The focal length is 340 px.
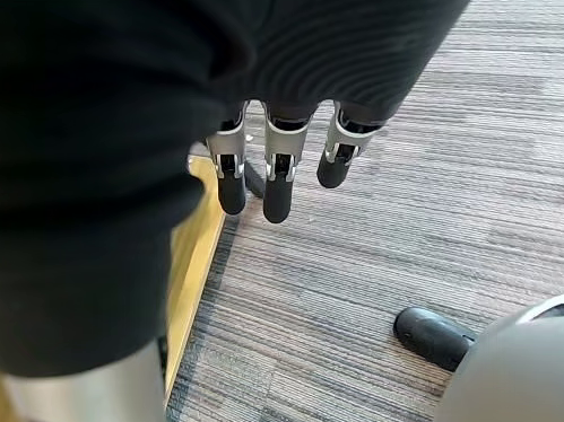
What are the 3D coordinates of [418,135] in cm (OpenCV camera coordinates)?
(22.9, -12.6, 60.2)

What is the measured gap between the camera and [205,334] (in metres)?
0.61

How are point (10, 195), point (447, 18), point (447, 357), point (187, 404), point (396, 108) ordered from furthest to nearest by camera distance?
1. point (187, 404)
2. point (447, 357)
3. point (396, 108)
4. point (447, 18)
5. point (10, 195)

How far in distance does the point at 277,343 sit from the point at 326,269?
0.15m

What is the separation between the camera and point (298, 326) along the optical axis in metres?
0.57

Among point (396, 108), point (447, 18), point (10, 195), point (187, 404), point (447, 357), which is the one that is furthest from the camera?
point (187, 404)

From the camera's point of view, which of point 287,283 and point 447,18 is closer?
point 447,18

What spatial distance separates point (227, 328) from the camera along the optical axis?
604mm

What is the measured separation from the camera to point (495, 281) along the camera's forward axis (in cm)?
52.2

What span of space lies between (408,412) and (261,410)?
0.23 metres

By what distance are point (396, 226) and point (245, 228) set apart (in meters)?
0.26

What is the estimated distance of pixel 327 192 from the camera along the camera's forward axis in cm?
61.9

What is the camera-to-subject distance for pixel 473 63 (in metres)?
0.61

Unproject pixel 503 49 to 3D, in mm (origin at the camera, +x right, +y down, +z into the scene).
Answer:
(363, -267, 602)

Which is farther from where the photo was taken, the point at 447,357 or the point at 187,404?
the point at 187,404

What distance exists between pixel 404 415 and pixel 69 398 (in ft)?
1.86

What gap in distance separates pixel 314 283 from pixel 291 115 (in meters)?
0.50

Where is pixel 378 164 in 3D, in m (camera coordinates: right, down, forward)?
(0.164, -0.080, 0.607)

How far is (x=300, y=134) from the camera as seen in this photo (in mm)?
135

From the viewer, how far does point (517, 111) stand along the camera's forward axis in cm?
57.3

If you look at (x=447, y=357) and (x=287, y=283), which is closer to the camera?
(x=447, y=357)

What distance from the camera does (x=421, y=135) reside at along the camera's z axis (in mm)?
602

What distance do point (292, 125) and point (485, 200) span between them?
52.2cm
